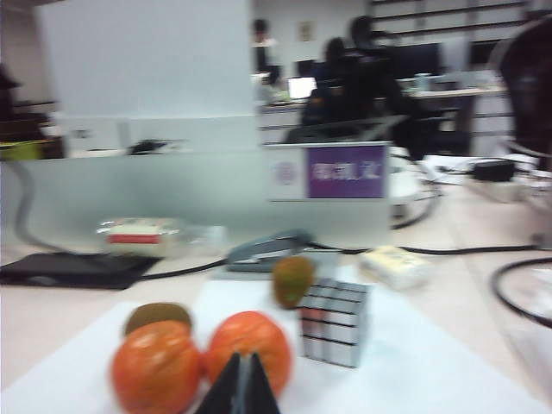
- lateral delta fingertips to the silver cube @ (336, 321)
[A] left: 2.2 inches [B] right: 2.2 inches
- [B]
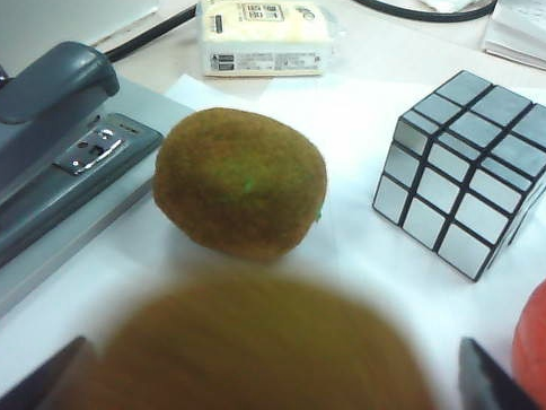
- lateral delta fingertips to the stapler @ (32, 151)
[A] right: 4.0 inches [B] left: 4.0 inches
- [B]
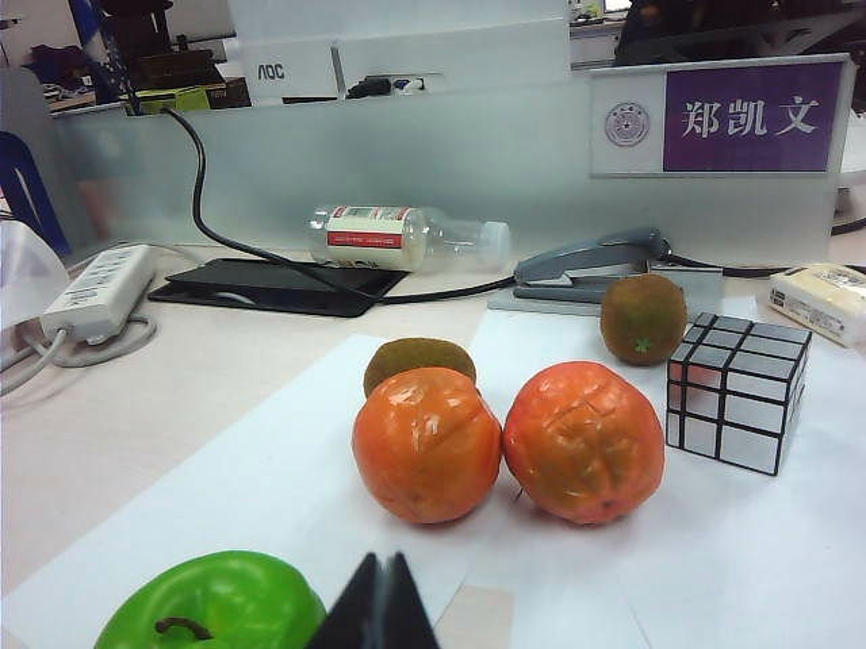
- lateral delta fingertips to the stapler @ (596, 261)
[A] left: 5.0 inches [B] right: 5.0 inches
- [B]
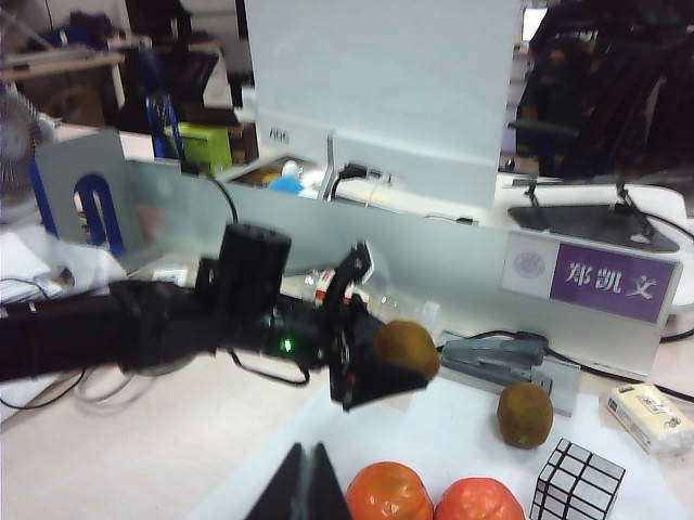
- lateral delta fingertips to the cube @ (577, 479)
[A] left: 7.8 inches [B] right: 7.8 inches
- [B]
